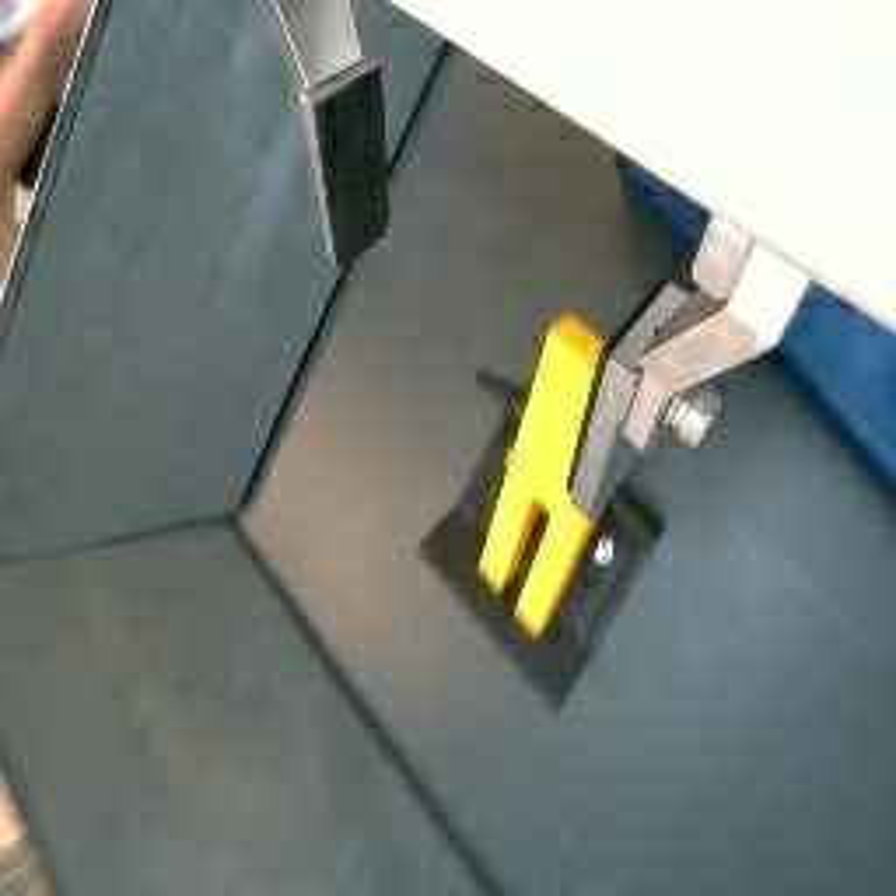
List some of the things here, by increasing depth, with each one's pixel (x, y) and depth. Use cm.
blue plastic bin: [845, 362], 26.3 cm
yellow plastic block: [544, 453], 29.4 cm

